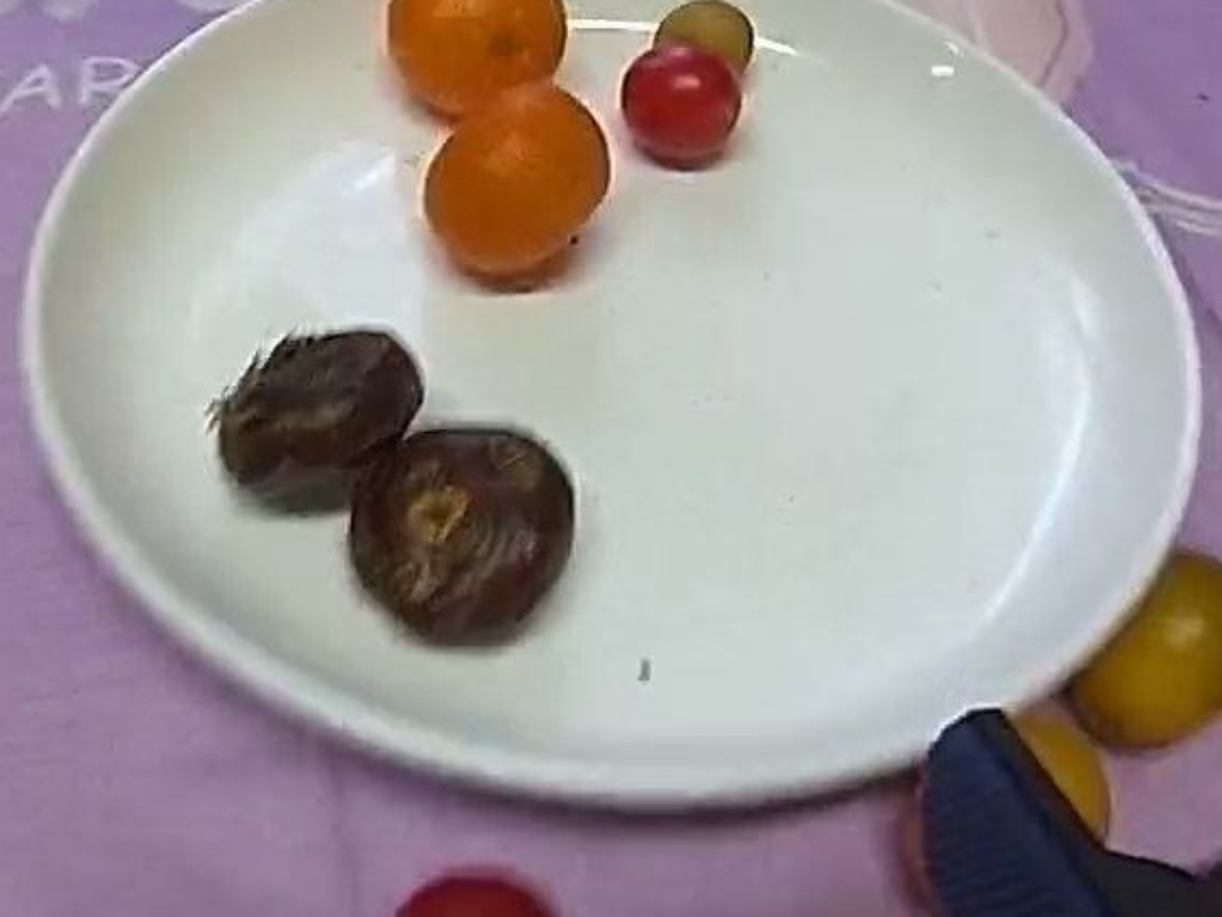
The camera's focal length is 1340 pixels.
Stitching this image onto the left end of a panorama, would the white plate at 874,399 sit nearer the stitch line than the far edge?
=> yes
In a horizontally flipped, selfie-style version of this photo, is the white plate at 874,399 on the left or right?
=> left
